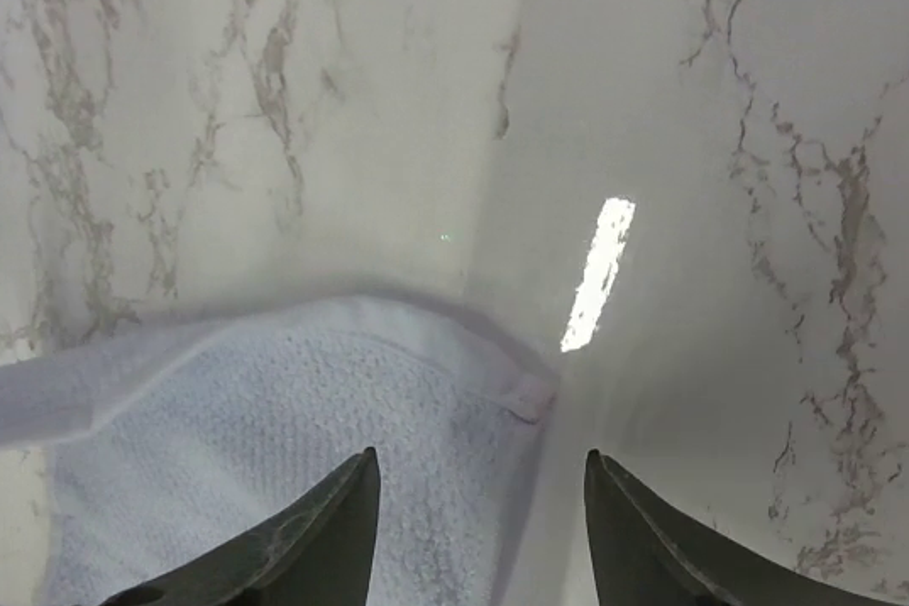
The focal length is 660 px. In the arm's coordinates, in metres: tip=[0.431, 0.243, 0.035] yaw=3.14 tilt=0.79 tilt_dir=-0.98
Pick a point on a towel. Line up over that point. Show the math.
Towel: at (183, 432)
Going straight down, the gripper lands at: (520, 445)
Error right in the image ≈ -0.130 m
Error up in the image ≈ -0.016 m
Image right, in the arm's axes = (cos(yaw), sin(yaw)) = (cos(3.14), sin(3.14)) = (-1.000, 0.002)
Image up, in the arm's axes = (-sin(yaw), cos(yaw)) = (-0.002, -1.000)
Move = error right · image right + error up · image up = -0.130 · (-1.000, 0.002) + (-0.016) · (-0.002, -1.000) = (0.130, 0.016) m
New position = tip + move = (0.431, 0.243) + (0.130, 0.016) = (0.561, 0.259) m
Distance to move = √(0.130² + 0.016²) = 0.131 m
Lined up before moving (within 0.02 m)? 0.131 ≥ 0.02, so no
